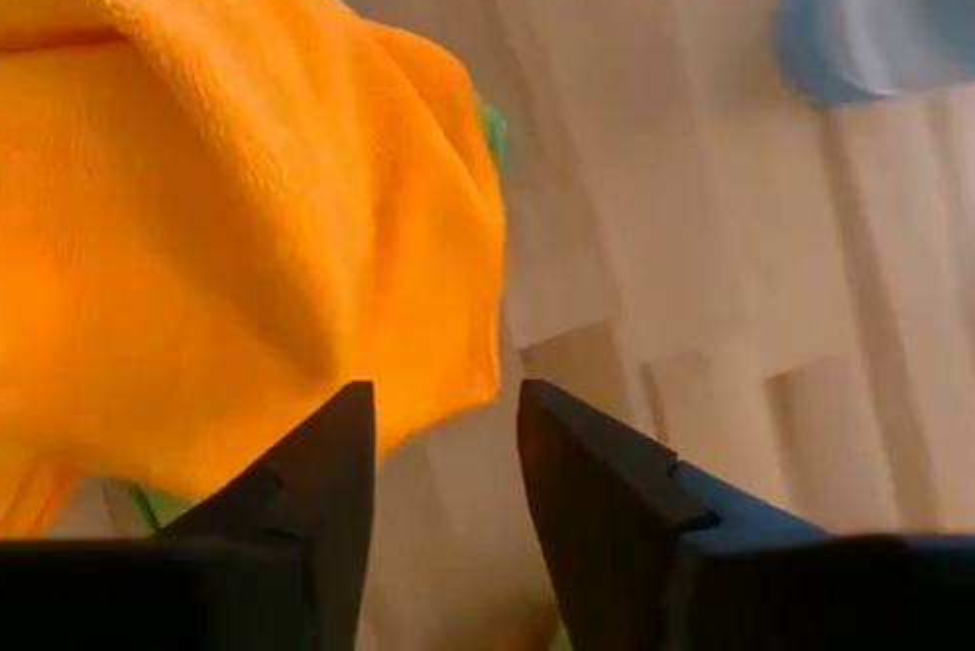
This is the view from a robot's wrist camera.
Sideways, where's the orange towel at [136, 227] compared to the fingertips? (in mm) Something like 64 mm left.
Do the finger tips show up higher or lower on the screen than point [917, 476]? In the camera image, the finger tips appear higher than point [917, 476].
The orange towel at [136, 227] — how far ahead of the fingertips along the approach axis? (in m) Approx. 0.032 m.
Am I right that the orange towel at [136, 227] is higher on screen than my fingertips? Yes.
